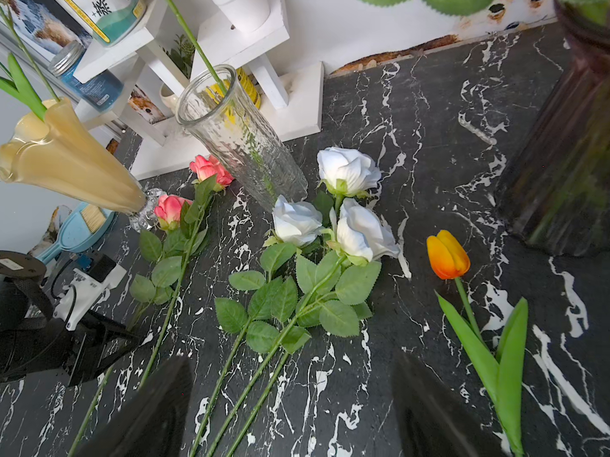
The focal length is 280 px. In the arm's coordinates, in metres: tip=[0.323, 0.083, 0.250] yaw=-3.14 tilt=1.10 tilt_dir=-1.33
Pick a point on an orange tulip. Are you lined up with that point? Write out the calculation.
Orange tulip: pixel (446, 254)
Where the gripper would land, going straight down: (397, 394)
Offset right in the picture ≈ 0.071 m
Offset up in the picture ≈ 0.108 m
Picture right, in the arm's axes = (cos(yaw), sin(yaw)) = (cos(-3.14), sin(-3.14)) = (-1.000, -0.002)
Picture up, in the arm's axes = (-sin(yaw), cos(yaw)) = (0.002, -1.000)
Move = offset right * picture right + offset up * picture up = 0.071 * (-1.000, -0.002) + 0.108 * (0.002, -1.000) = (-0.071, -0.108) m
New position = tip + move = (0.323, 0.083) + (-0.071, -0.108) = (0.252, -0.025) m
Distance to move = sqrt((-0.071)^2 + (-0.108)^2) = 0.129 m
Lined up (within 0.02 m)? 0.129 >= 0.02, so no
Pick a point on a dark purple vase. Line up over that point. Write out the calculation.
Dark purple vase: pixel (601, 146)
Where the gripper would land, going straight down: (397, 394)
Offset right in the picture ≈ 0.161 m
Offset up in the picture ≈ 0.116 m
Picture right, in the arm's axes = (cos(yaw), sin(yaw)) = (cos(-3.14), sin(-3.14)) = (-1.000, -0.002)
Picture up, in the arm's axes = (-sin(yaw), cos(yaw)) = (0.002, -1.000)
Move = offset right * picture right + offset up * picture up = 0.161 * (-1.000, -0.002) + 0.116 * (0.002, -1.000) = (-0.161, -0.116) m
New position = tip + move = (0.323, 0.083) + (-0.161, -0.116) = (0.162, -0.033) m
Distance to move = sqrt((-0.161)^2 + (-0.116)^2) = 0.198 m
Already lined up (within 0.02 m)? 0.198 >= 0.02, so no
